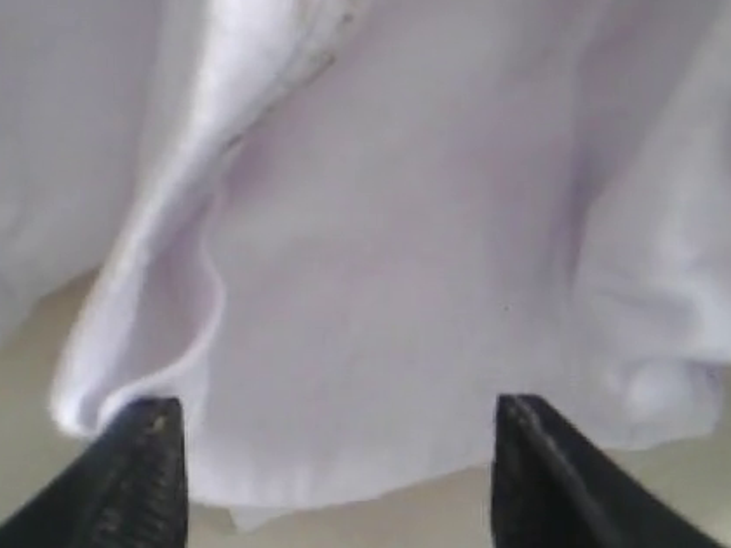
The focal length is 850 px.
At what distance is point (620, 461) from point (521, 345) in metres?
0.07

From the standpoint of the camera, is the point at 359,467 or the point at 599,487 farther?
the point at 359,467

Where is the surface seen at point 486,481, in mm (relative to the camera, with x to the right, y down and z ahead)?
(30, 52, 219)

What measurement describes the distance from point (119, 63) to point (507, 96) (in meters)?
0.08

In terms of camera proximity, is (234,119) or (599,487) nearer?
(599,487)

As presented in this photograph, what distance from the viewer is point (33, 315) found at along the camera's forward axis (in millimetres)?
175

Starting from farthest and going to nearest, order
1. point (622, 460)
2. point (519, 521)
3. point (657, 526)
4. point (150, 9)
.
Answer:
point (622, 460), point (150, 9), point (519, 521), point (657, 526)

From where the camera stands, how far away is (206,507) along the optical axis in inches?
7.57

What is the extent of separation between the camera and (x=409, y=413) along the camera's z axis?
189 millimetres

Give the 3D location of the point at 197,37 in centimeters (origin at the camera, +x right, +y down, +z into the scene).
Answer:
(-2.2, -3.0, 10.8)

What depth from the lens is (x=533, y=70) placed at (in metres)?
0.17

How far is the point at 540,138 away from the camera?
176 mm

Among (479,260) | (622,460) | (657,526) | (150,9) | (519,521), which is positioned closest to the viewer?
(657,526)

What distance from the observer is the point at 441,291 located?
18.5 centimetres

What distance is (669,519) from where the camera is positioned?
87mm

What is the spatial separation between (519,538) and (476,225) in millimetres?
86

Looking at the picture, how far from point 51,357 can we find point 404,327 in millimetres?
75

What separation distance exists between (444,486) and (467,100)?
0.320 feet

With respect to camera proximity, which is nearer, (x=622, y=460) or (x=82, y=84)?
(x=82, y=84)

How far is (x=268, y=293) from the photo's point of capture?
0.17 metres

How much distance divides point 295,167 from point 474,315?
5.3 centimetres

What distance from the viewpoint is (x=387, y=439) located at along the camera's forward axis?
0.19 m

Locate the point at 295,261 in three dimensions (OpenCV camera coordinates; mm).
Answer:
(-14, -2, 172)
